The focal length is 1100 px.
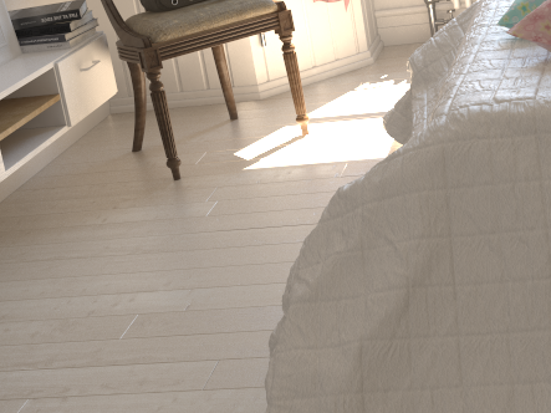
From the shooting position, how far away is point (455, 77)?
214 cm

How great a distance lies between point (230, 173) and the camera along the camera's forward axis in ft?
11.1

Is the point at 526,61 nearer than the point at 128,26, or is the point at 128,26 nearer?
the point at 526,61

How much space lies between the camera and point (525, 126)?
184 centimetres

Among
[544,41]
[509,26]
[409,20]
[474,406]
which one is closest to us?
[474,406]

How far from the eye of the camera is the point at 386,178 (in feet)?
6.21

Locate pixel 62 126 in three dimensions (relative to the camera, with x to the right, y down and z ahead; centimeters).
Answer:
(-61, -24, 326)

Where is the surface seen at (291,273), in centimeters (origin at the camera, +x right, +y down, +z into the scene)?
(3, 12, 202)

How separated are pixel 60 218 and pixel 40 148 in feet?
0.85

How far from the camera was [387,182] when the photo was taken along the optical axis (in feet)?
6.20

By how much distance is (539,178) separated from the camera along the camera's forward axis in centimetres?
181

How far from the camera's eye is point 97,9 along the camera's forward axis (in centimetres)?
417

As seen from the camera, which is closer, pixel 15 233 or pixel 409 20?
pixel 15 233

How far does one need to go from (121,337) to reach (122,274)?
0.35m

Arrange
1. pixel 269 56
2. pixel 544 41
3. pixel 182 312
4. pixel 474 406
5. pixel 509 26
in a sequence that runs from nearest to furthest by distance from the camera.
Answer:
pixel 474 406 → pixel 544 41 → pixel 509 26 → pixel 182 312 → pixel 269 56

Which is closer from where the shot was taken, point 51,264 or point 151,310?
point 151,310

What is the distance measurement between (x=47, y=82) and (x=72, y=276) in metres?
0.66

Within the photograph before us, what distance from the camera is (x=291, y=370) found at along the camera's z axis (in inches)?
71.7

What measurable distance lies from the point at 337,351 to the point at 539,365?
1.07ft

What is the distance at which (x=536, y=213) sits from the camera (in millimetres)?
1805

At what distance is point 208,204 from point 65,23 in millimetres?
719

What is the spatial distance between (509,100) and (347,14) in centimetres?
245

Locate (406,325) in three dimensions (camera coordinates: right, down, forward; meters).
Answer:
(0.21, 0.19, 1.82)
